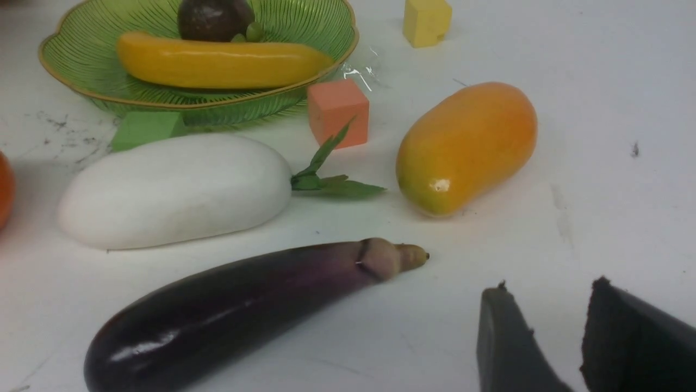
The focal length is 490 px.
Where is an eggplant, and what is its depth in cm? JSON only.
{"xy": [244, 305], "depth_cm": 20.9}
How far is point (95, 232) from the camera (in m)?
0.26
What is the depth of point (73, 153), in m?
0.35
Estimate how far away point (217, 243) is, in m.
0.29
